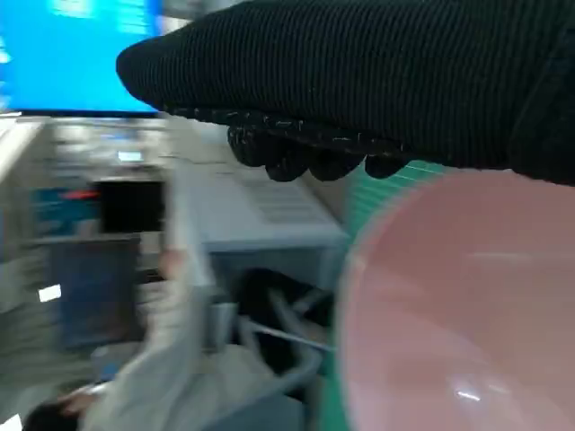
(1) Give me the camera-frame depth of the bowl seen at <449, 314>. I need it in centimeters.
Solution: 16.5 centimeters
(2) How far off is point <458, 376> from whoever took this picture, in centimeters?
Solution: 16.7 centimeters
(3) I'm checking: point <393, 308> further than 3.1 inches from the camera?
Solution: Yes
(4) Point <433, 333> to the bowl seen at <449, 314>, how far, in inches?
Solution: 0.5 inches
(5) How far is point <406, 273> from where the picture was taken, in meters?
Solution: 0.167 meters
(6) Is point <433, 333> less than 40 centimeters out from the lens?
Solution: Yes
